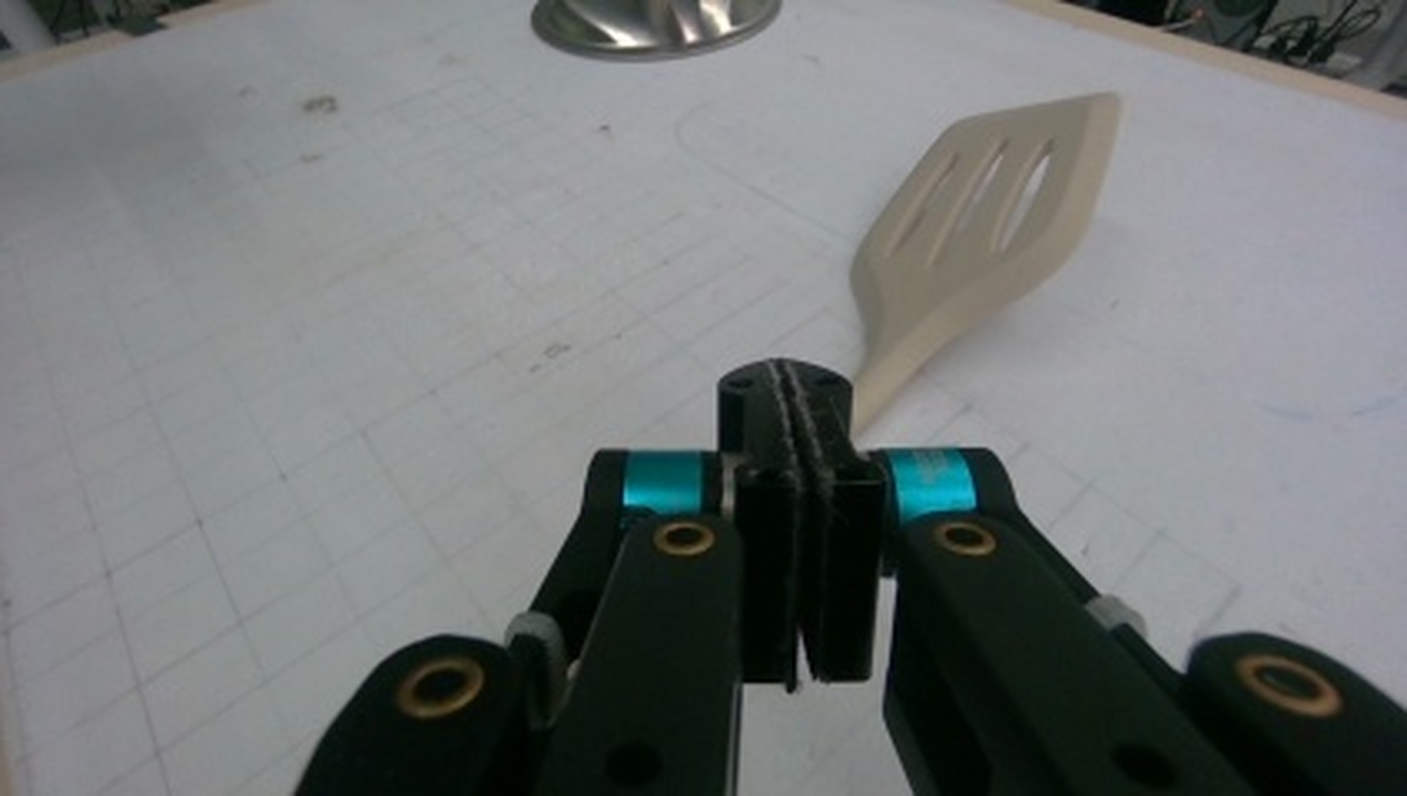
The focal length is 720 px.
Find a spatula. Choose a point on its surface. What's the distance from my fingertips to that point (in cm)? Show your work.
Where the fingertips would meet: pixel (760, 439), depth ≈ 11.2 cm
Spatula: pixel (983, 220), depth ≈ 22.4 cm
Forward = object depth − fingertip depth = 22.4 − 11.2 = 11.2 cm
Right of the fingertips ≈ 7.9 cm
Down from the fingertips ≈ -6.2 cm
Distance = √(forward² + right² + down²) = √(11.2² + 7.9² + (-6.2)²) = 15.0 cm
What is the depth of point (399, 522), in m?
0.198
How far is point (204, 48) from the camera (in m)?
0.429
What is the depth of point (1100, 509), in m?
0.189
